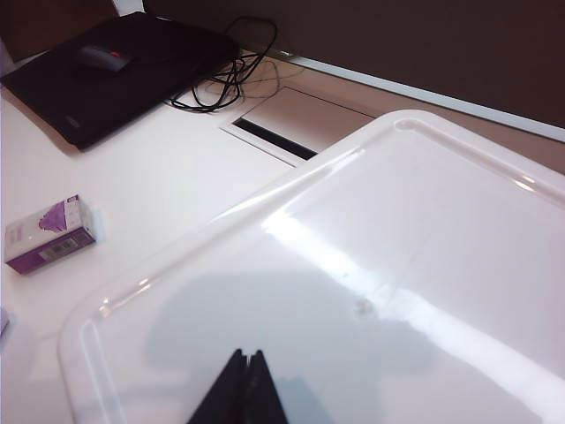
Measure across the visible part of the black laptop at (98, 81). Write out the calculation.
Actual span ≈ 27.5 cm
Edge pixels: (39, 116), (191, 26)
Apparent span = √((191 - 39)² + (116 - 26)²) = 177 px
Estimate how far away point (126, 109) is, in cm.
53.4
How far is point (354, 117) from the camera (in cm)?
45.2
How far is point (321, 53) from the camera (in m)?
0.50
